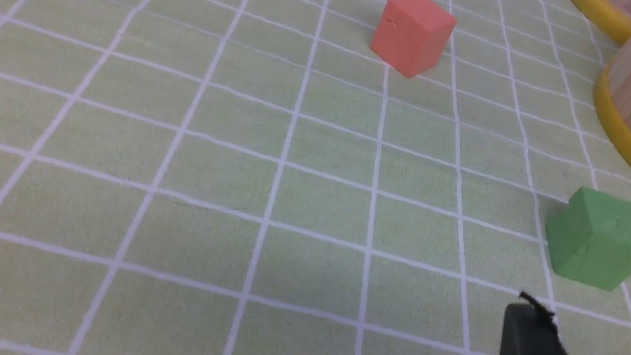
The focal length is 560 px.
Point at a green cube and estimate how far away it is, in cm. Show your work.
Pixel: (597, 236)
Edges: (584, 283), (613, 197)
Size in the image = √((613 − 584)² + (283 − 197)²) = 91 px
Physical size ≈ 4.7 cm
Distance = focal length × physical size ÷ size in the image = 560 × 4.7 ÷ 91 = 28.9 cm
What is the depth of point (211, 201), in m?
0.244
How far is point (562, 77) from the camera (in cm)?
44.4
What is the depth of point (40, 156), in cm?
22.8
